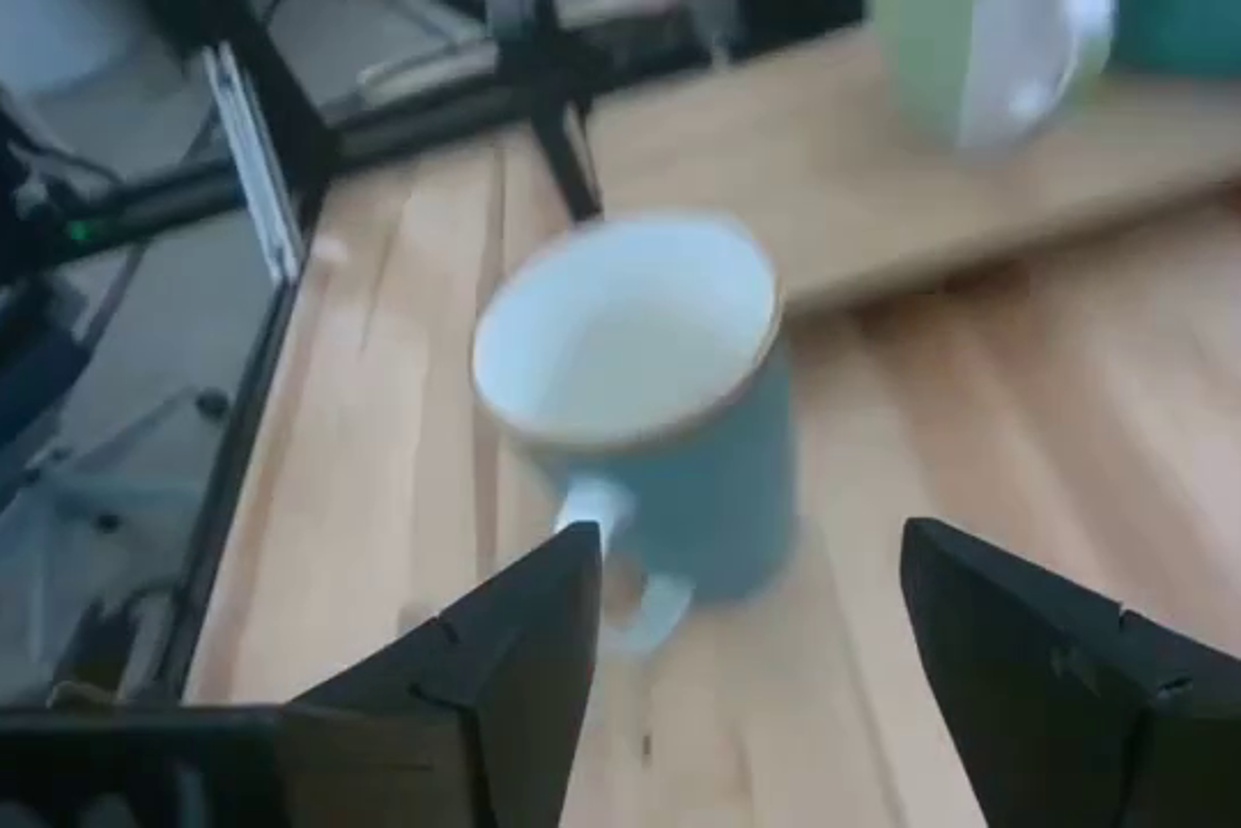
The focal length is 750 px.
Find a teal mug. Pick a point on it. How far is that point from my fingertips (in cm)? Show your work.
Where the fingertips would meet: pixel (753, 546), depth ≈ 10.9 cm
Teal mug: pixel (628, 353), depth ≈ 20.4 cm
Forward = object depth - fingertip depth = 20.4 - 10.9 = 9.5 cm
Right of the fingertips ≈ -2.5 cm
Down from the fingertips ≈ -3.7 cm
Straight-line distance = sqrt(forward^2 + right^2 + down^2) = sqrt(9.5^2 + (-2.5)^2 + (-3.7)^2) = 10.5 cm
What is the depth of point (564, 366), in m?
0.21
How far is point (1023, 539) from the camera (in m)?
0.27
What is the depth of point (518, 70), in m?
0.56
